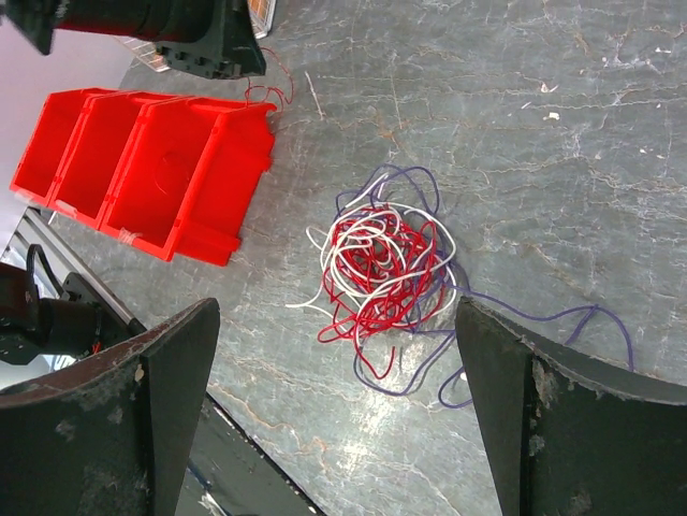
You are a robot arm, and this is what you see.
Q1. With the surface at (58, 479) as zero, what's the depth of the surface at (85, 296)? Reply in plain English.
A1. The range offset of the surface at (85, 296) beyond the surface at (58, 479) is 46.0 cm.

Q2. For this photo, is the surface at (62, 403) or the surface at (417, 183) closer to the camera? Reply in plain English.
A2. Comparing the surface at (62, 403) with the surface at (417, 183), the nearer to the camera is the surface at (62, 403).

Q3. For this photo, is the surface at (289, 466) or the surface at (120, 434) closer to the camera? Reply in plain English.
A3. Looking at the surface at (289, 466) and the surface at (120, 434), the camera sits closer to the surface at (120, 434).

